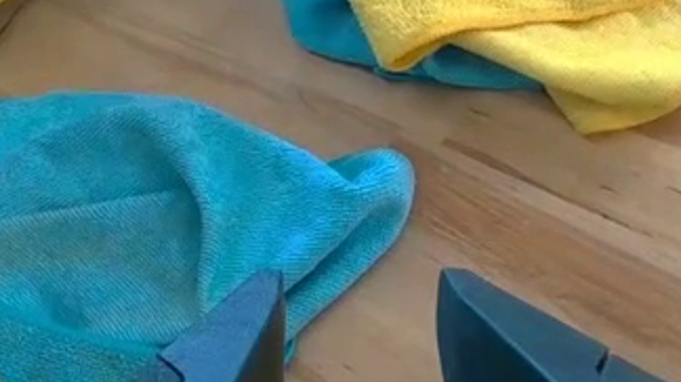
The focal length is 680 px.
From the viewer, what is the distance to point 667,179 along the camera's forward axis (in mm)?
298

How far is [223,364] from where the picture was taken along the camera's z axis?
7.2cm

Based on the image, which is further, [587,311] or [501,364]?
[587,311]

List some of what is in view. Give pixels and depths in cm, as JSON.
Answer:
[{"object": "teal towel", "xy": [125, 242], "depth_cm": 30.8}]

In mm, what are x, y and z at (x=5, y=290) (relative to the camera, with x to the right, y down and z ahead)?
(-156, 46, 308)

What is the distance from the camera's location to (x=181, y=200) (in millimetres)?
309

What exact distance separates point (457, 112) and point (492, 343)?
0.858 ft

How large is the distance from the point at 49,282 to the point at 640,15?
0.986 feet

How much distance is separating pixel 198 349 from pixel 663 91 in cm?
26.7

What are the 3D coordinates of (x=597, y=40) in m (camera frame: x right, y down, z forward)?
(0.115, -0.068, 0.310)

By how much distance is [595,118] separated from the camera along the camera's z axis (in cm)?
30.6

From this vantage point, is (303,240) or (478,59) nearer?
(303,240)

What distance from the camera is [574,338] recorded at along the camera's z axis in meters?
0.082

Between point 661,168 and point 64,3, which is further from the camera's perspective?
point 64,3

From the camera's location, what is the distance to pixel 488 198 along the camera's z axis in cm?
30.8

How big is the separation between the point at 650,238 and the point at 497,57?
10.0 cm

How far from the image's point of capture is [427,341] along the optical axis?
0.920ft

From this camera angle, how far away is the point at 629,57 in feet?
0.990
